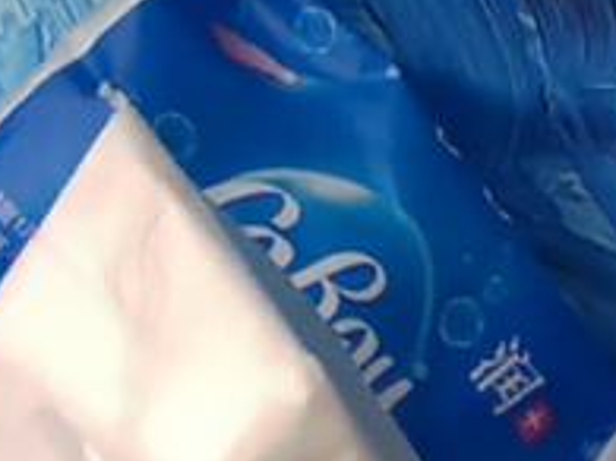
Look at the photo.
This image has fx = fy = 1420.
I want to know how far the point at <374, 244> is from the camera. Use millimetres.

277

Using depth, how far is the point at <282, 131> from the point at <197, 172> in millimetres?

21

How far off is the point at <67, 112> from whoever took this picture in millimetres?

274

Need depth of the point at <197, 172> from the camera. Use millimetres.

273

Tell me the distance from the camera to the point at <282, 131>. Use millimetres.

284

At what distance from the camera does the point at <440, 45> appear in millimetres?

327

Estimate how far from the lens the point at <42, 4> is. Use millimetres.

318

